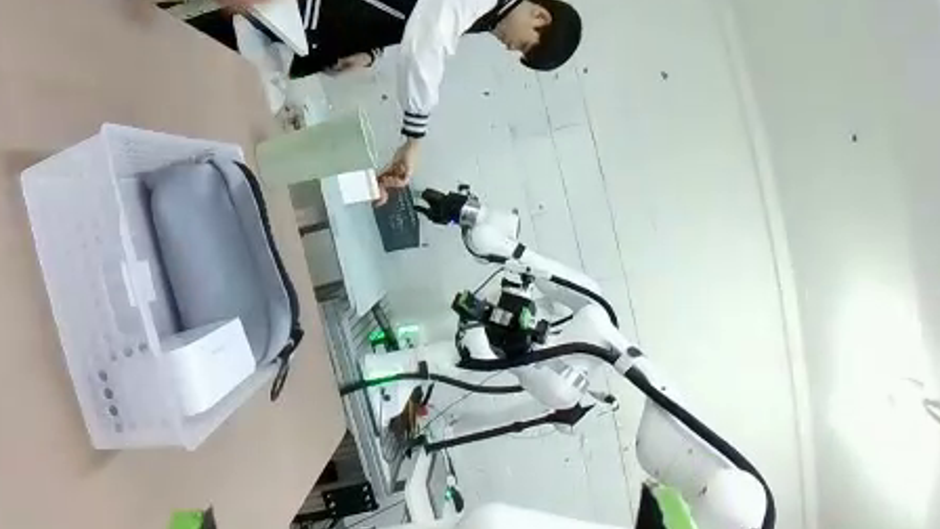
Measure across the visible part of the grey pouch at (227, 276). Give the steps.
Real size ≈ 18.4 cm
Edges: (189, 162), (256, 363)
Apparent size = √((256 − 189)² + (363 − 162)²) = 212 px
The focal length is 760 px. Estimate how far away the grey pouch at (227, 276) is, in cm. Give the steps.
Distance from the camera = focal length × real size ÷ apparent size = 760 × 18.4 ÷ 212 = 66.0 cm
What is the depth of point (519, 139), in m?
3.312
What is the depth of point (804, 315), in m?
3.010
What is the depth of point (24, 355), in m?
0.431
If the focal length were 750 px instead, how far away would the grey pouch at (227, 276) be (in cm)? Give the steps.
Distance from the camera = focal length × real size ÷ apparent size = 750 × 18.4 ÷ 212 = 65.1 cm
